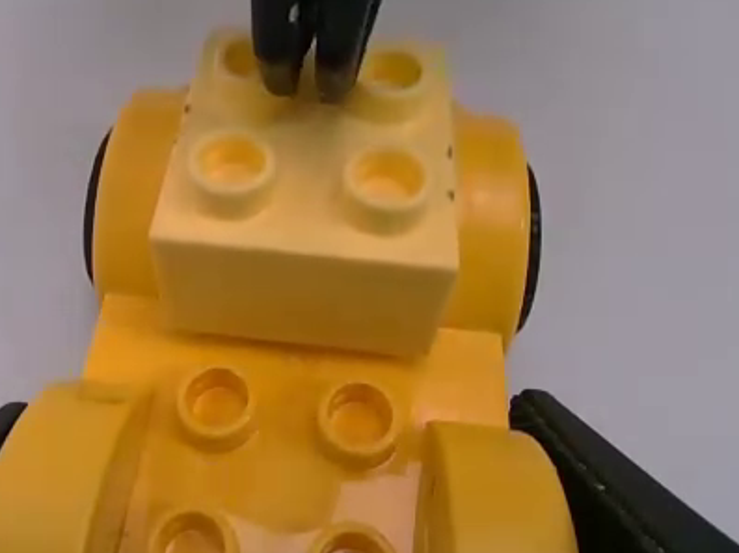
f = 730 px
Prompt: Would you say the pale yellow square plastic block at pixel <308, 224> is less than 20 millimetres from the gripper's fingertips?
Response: no

